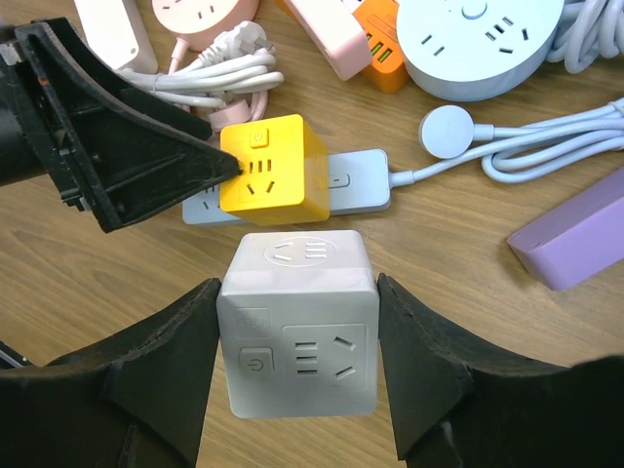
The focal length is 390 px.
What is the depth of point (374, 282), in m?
0.141
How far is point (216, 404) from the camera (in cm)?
32.2
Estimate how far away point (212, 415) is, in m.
0.322
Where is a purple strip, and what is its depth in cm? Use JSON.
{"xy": [575, 234], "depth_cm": 21.5}
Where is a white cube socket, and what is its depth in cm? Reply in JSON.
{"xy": [297, 327], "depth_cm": 13.7}
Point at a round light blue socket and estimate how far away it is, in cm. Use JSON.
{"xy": [478, 39], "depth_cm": 24.0}
